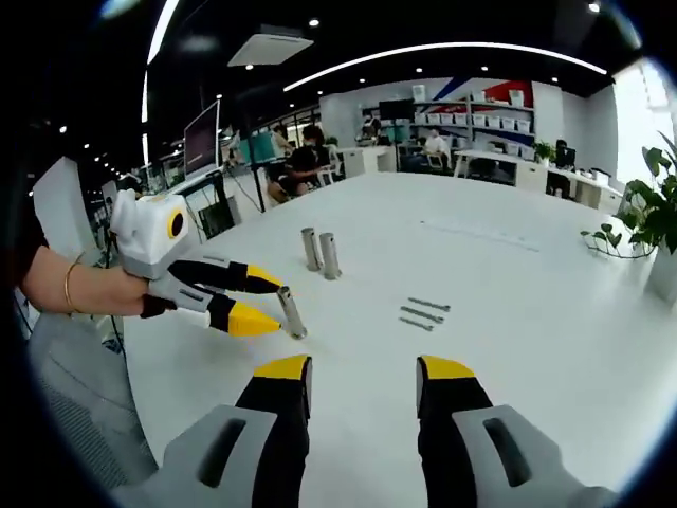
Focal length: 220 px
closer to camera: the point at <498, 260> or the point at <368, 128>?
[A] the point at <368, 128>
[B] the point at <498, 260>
B
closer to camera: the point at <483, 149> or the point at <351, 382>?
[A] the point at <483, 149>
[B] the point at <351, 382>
B
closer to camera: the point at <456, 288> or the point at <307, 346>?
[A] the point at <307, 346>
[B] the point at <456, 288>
A
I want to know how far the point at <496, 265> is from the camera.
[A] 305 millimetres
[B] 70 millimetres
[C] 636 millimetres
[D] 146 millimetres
A
